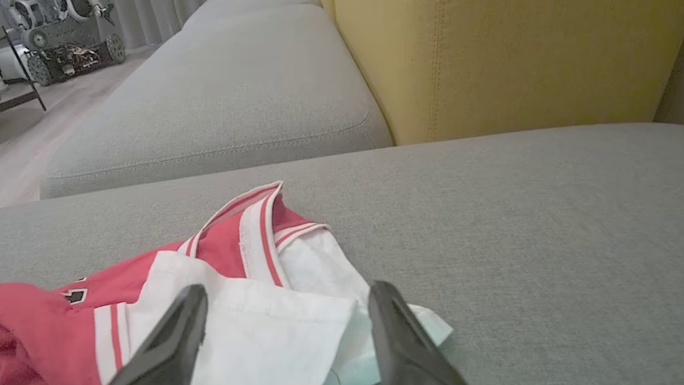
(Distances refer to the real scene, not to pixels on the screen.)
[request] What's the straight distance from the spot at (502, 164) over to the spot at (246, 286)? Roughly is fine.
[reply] Roughly 25 cm.
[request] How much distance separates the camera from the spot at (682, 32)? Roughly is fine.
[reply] About 51 cm.
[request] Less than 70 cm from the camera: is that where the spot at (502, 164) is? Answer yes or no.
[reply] Yes
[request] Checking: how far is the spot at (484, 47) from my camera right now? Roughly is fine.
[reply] 49 cm or so.
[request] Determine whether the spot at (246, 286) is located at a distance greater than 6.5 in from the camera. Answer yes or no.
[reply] Yes
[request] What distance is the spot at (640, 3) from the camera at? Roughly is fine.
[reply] Depth: 48 cm.
